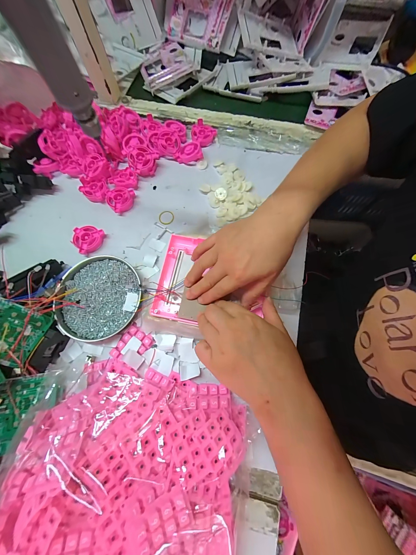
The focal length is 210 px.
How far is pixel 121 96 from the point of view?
46.9 cm

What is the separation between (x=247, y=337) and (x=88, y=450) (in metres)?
0.211

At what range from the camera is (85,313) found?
325 mm

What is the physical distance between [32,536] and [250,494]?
0.230 m

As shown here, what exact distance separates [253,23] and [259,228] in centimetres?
59.6

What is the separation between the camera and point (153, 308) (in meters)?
0.308

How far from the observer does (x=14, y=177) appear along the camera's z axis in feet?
1.283

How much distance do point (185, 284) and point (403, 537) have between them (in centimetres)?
74.9

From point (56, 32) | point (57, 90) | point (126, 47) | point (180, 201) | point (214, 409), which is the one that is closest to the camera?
point (56, 32)

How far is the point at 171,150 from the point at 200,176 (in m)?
0.083

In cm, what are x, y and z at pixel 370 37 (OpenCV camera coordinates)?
(37.5, -55.2, 47.3)

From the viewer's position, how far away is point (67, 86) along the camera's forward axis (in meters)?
0.188

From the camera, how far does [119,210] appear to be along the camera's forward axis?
394mm

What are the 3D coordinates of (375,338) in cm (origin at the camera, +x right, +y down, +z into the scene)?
(16.8, 6.1, 20.6)

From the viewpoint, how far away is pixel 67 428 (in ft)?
0.788

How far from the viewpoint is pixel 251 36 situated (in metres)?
0.463

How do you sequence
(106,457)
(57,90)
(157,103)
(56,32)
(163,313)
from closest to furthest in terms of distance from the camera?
(56,32) → (57,90) → (106,457) → (163,313) → (157,103)

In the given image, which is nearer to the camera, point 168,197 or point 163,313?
point 163,313

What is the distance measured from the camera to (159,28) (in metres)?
0.514

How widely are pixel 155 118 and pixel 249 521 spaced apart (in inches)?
28.01

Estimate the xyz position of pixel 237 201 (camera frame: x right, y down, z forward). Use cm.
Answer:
(5.7, -14.6, 39.4)

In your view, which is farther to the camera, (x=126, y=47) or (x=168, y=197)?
(x=126, y=47)

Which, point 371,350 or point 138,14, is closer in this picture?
point 371,350
